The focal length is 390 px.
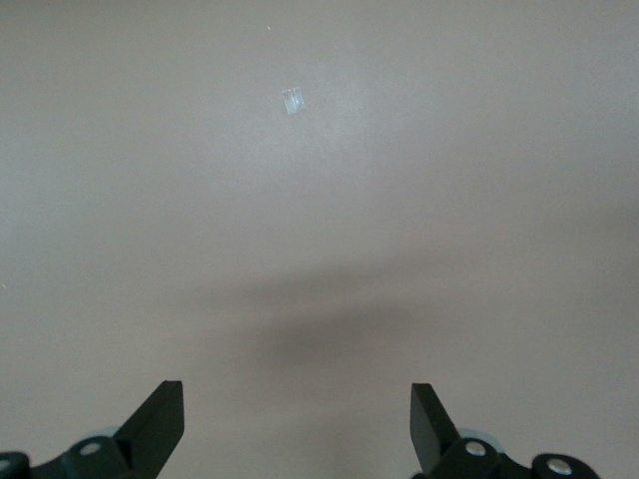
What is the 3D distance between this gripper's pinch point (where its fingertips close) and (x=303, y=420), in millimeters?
457

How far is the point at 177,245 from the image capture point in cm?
52.7

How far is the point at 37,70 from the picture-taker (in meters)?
0.486

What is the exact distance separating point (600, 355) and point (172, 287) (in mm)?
620

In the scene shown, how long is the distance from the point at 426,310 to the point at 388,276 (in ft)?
0.242

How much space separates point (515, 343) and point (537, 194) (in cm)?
21.4

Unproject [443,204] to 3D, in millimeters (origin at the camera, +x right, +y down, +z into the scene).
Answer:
(162, -53, 517)

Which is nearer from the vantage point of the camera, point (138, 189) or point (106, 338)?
point (138, 189)

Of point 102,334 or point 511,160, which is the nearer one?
point 511,160

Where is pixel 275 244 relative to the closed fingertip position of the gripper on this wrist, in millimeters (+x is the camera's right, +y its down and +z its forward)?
(-54, -61, 363)

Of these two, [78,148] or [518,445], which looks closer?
[78,148]

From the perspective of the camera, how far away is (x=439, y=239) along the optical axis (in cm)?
52.5

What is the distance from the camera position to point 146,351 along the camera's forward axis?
0.554m

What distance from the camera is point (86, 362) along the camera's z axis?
0.558 metres

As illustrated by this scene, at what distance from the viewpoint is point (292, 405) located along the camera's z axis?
1.868 ft

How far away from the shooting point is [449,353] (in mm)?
554

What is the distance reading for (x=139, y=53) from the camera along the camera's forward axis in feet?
1.584

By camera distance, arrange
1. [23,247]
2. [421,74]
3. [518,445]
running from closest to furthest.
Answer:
[421,74] → [23,247] → [518,445]

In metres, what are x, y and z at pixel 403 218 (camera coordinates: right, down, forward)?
(0.109, -0.035, 0.520)

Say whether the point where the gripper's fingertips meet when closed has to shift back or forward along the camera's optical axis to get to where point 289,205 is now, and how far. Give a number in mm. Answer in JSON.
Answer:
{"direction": "forward", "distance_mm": 353}

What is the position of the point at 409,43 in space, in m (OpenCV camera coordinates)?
(0.109, -0.251, 0.481)

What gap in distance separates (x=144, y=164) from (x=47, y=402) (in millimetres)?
388

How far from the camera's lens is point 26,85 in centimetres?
49.0

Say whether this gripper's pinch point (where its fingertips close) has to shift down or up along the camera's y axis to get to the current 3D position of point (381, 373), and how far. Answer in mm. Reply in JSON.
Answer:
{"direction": "down", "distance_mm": 126}

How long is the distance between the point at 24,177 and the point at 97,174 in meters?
0.098

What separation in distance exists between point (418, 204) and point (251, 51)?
11.43 inches

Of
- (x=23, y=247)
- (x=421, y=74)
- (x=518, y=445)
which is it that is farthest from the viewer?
(x=518, y=445)
